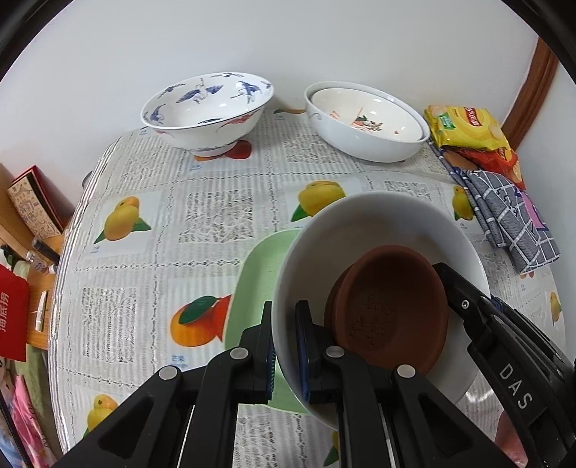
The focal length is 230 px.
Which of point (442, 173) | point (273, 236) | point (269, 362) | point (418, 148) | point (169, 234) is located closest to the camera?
point (269, 362)

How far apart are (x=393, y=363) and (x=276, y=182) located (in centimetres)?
22.8

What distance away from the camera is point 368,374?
61 millimetres

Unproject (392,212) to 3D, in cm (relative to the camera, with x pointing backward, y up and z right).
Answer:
(-11.8, 1.2, 5.7)

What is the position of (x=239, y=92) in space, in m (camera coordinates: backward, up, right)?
(-0.310, 0.225, -0.076)

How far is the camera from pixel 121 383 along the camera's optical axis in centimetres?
13.8

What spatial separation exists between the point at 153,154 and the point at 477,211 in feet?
1.691

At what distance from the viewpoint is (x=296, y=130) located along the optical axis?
0.344 meters

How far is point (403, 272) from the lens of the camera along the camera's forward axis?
0.113 meters

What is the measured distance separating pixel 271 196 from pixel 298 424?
9.15 inches

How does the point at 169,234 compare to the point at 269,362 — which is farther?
the point at 169,234

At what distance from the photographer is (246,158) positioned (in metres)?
0.296

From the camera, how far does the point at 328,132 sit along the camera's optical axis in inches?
10.73

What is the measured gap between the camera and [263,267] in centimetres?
19.0

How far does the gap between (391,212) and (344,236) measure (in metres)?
0.030

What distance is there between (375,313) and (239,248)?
0.484ft

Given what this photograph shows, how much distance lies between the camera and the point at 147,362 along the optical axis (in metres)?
0.155

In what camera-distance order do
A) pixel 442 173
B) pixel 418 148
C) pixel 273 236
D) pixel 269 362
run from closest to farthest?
pixel 269 362 < pixel 273 236 < pixel 418 148 < pixel 442 173

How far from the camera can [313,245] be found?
0.110 m

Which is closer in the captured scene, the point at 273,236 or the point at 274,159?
the point at 273,236

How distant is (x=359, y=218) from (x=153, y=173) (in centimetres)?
28.4

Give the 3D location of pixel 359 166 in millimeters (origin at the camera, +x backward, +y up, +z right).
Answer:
(-305, 96, 100)

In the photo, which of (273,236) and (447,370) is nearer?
(447,370)
